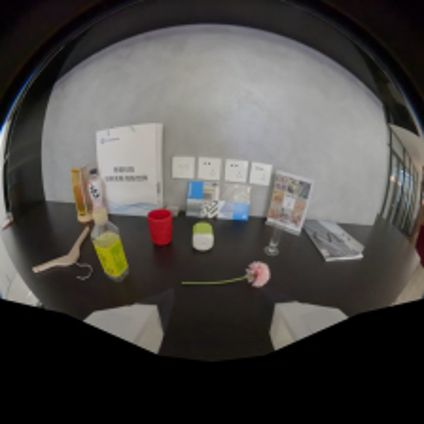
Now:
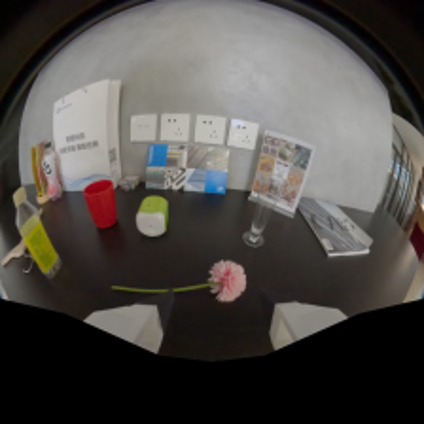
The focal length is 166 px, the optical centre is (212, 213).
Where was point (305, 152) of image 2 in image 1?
[306, 186]
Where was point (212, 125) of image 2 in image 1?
[238, 168]
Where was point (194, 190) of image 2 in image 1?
[224, 217]
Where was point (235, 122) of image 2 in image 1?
[254, 164]
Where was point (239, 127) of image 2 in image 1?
[257, 169]
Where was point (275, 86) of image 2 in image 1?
[283, 132]
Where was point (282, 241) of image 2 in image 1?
[292, 251]
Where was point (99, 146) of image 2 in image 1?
[148, 180]
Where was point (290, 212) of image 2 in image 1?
[297, 232]
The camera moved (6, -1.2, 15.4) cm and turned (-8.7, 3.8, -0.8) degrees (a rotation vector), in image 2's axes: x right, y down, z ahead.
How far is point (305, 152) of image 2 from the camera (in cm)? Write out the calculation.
In image 1: (306, 186)
Lens distortion: too large to triangulate
Depth ≈ 35.9 cm
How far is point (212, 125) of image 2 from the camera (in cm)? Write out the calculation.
In image 1: (238, 168)
Lens distortion: too large to triangulate
Depth ≈ 42.3 cm
